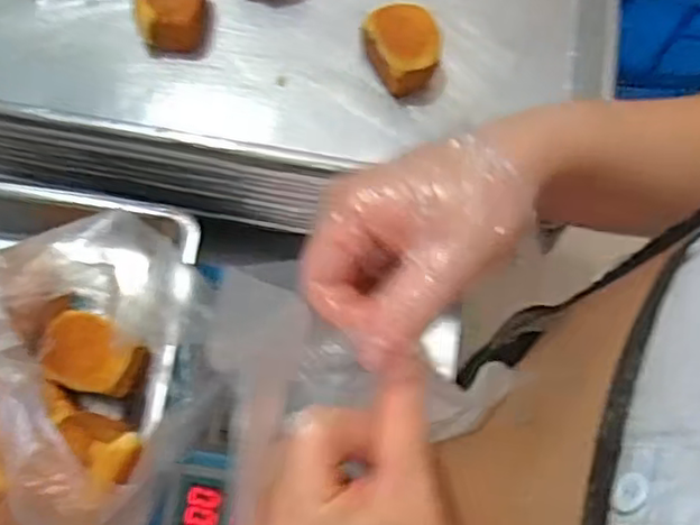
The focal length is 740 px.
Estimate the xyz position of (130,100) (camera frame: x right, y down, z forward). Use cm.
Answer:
(-16.5, -12.1, 54.6)

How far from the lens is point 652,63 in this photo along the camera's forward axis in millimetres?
1226

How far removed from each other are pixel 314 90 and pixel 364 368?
0.312 metres

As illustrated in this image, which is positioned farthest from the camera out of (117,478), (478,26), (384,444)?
(478,26)

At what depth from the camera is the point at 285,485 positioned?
0.290 m

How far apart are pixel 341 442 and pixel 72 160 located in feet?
1.183

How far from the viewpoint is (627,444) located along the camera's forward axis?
0.779ft

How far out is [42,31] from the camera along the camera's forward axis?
567mm

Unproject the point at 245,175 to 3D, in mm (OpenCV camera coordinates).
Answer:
(-75, -62, 525)

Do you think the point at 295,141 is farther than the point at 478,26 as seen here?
No

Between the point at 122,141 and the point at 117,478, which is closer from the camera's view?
the point at 117,478

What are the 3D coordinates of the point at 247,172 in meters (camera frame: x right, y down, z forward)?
(-0.073, -0.064, 0.519)

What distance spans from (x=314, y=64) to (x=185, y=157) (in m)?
0.134

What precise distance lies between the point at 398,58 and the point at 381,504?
335 millimetres

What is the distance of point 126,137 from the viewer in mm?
502

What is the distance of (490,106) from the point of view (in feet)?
1.885

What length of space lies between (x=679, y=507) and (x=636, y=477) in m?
0.018

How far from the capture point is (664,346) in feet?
0.801

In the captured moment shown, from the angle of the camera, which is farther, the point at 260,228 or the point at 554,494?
the point at 260,228

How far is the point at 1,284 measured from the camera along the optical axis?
15.55 inches

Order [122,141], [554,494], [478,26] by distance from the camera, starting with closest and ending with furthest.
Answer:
1. [554,494]
2. [122,141]
3. [478,26]

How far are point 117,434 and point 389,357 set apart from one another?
0.654 ft

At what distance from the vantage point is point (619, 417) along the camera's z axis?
243mm
